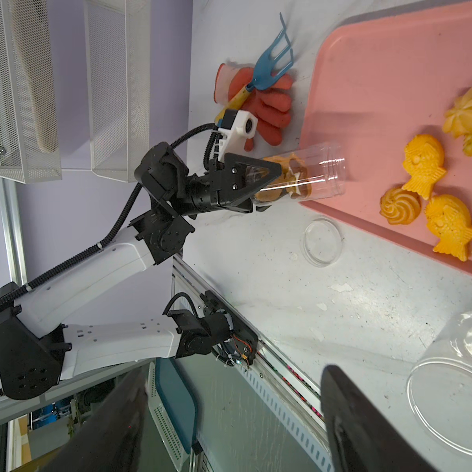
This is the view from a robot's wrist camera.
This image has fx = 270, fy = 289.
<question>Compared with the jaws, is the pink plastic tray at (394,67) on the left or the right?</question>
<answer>Right.</answer>
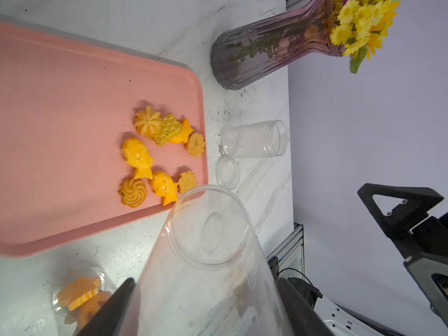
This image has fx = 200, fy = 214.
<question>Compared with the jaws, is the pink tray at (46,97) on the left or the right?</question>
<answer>Left.</answer>
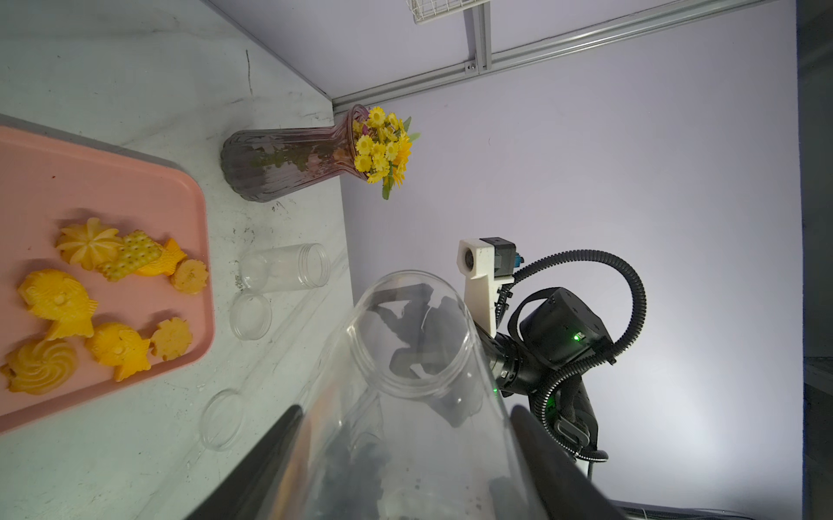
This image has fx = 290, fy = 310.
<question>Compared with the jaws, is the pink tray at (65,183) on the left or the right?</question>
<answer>Left.</answer>
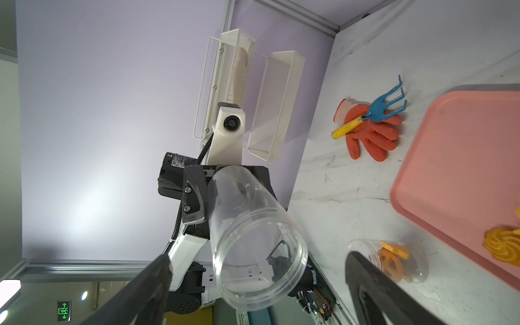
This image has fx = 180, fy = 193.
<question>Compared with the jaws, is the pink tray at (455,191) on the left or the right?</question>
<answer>Right.</answer>
